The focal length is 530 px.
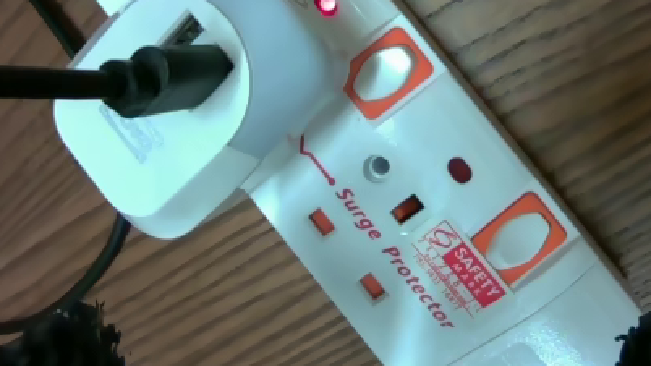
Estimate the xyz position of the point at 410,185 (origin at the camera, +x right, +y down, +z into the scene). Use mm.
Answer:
(22, 1, 134)

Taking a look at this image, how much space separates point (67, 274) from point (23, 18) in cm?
9.8

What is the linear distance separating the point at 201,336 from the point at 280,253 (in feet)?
0.16

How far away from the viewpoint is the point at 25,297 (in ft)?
0.76

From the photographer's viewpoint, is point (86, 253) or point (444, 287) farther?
point (86, 253)

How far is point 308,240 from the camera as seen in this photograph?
0.488 feet

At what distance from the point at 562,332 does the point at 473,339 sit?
2.2 centimetres

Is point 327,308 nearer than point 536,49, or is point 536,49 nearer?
point 536,49

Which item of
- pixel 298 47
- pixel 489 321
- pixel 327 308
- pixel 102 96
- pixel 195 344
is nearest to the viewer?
pixel 102 96

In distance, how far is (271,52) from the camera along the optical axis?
0.11 meters

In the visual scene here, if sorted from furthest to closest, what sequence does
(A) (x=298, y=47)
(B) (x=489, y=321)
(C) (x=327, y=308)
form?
(C) (x=327, y=308) > (B) (x=489, y=321) > (A) (x=298, y=47)

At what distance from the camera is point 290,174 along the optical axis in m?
0.14

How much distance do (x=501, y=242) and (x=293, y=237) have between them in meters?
0.06

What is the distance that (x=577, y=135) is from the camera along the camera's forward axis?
0.461 feet

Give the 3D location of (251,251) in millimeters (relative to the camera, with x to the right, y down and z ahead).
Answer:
(-25, 23, 187)

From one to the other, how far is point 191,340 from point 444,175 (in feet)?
0.41

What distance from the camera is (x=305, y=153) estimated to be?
0.466 feet

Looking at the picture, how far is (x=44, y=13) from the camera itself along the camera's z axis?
0.624ft

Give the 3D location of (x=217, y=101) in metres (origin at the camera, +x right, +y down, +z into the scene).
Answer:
(-0.022, -0.017, 0.110)

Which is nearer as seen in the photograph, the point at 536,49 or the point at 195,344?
the point at 536,49

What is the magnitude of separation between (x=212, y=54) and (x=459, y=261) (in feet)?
0.26

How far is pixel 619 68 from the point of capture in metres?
0.13

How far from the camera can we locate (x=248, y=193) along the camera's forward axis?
0.501 feet
